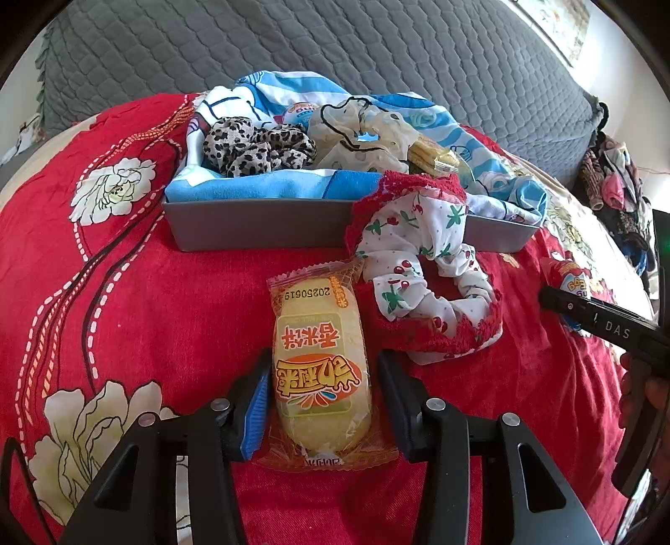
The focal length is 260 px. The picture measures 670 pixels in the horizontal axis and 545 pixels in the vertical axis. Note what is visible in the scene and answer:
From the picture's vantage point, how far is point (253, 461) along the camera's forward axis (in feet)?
0.29

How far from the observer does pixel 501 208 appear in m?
0.16

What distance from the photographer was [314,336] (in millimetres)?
103

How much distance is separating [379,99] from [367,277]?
0.27 meters

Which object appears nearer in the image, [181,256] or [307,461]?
[307,461]

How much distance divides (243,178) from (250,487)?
15.1cm

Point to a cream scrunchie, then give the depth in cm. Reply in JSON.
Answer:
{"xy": [364, 129], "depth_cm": 17.3}

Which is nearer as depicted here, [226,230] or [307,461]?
[307,461]

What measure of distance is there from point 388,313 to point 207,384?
0.296ft

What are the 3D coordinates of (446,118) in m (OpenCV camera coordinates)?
(0.155, -0.229, 0.270)

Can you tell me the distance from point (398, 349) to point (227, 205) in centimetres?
11.4

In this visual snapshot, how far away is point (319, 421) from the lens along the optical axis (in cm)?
8.7

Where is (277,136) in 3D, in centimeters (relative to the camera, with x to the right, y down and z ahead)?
(-3.7, -10.3, 15.3)

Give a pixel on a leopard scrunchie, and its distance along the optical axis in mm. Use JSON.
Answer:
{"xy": [251, 144], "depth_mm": 152}

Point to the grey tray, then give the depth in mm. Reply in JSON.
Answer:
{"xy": [259, 224], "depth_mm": 140}

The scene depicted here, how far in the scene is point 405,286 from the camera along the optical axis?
0.379 feet

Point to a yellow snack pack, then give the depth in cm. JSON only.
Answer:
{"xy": [320, 357], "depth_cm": 9.8}

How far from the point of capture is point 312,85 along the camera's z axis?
23.6 cm

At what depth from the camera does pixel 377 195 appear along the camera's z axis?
12.6 cm

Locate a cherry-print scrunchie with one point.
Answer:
[423,260]

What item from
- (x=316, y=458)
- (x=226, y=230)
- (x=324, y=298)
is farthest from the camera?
(x=226, y=230)

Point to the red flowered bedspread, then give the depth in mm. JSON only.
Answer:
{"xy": [124, 293], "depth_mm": 116}

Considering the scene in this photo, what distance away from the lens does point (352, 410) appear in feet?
0.29
